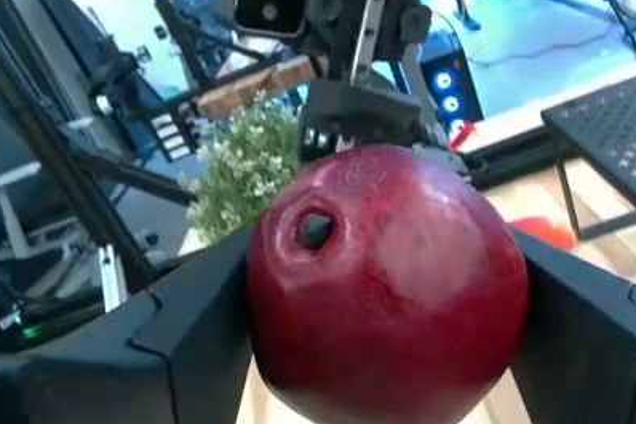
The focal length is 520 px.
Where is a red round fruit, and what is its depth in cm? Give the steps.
Location: (387, 271)
Edge pixels: (270, 208), (491, 385)
Apparent size = sqrt((491 - 270)^2 + (385 - 208)^2) = 283 px
True size ≈ 4.3 cm
Depth = focal length * true size / apparent size = 520 * 4.3 / 283 = 7.9 cm
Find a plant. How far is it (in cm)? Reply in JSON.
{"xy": [248, 156], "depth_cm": 48.2}
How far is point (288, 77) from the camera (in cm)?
162.4
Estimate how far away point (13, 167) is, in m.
2.155
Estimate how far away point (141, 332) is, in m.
0.062
